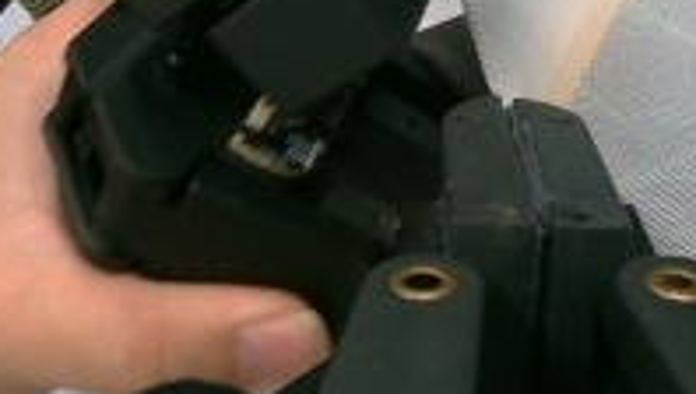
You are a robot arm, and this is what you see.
Tell me how far it is between the surface at 645,262 and the surface at 282,328. (Unit: cm) Round it. Format: JSON
=> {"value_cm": 7}
Depth reading at the surface at 33,279? (Unit: cm) Round it. Format: JSON
=> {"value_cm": 14}
How far does the camera sit from the surface at 282,328? (Unit: cm) Round it. Format: JSON
=> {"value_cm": 13}
the depth at the surface at 149,216? (Unit: cm) Round it. Format: JSON
=> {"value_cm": 13}
Give me the depth of the surface at 609,297. (Unit: cm) Round it. Format: JSON
=> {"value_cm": 7}
Which one is less deep in the scene, the surface at 645,262 or the surface at 75,251? Format: JSON
=> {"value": "surface at 645,262"}
Could you estimate how far the surface at 195,47 is from the camera? (Unit: cm) Round it. Format: JSON
=> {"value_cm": 13}
Checking: how far is the surface at 75,251 from the surface at 195,47? (Unit: cm) Round it. Format: JSON
=> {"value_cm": 4}
